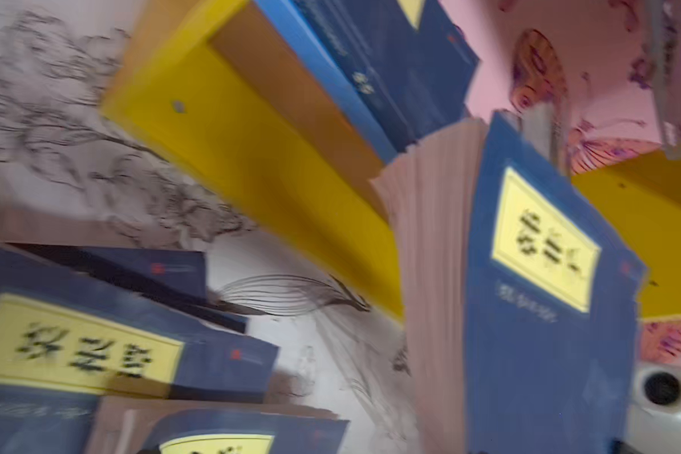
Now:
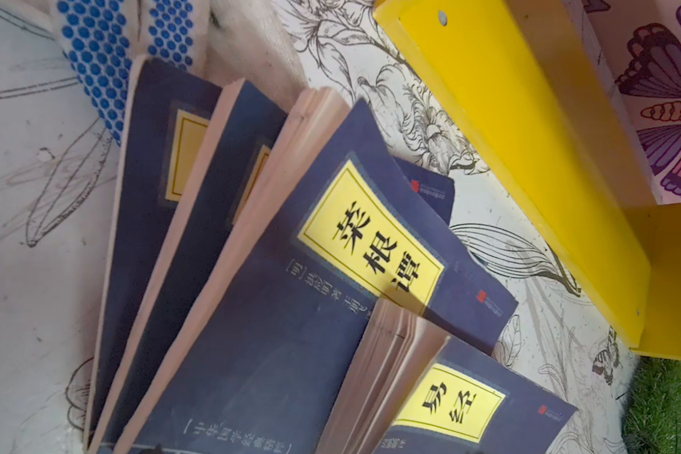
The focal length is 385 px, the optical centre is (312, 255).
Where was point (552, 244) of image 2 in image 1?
[335, 274]
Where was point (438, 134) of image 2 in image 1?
[197, 207]
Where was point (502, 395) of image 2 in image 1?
[270, 437]
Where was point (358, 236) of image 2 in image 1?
[55, 349]
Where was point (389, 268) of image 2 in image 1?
[110, 364]
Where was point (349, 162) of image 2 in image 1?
[5, 295]
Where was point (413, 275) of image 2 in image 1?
[144, 361]
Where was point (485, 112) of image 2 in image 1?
[240, 180]
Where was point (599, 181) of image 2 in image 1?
[369, 212]
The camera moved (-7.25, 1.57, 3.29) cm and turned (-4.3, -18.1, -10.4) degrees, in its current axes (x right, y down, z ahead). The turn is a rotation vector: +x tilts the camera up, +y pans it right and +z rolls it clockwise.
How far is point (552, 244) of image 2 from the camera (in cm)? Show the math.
Match in image 1: (335, 274)
Lens distortion: small
Corrected for the turn = (335, 274) rotated by (4.3, 18.1, 10.4) degrees = (462, 261)
Shift in x = 462 - 552 = -90 px
Pixels from centre = 462 - 312 = 150 px
Depth = (focal length × move right - pixels from centre × move ahead) / shift = (385 × (-7.25) - 150 × 3.29) / (-90) = (-2791.25 - 493.5) / (-90) = -3284.75 / (-90) = 36.5 cm
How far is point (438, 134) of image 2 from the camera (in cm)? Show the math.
Match in image 1: (197, 207)
Lens distortion: small, but non-square pixels can throw off triangulation
Depth ≈ 26.8 cm
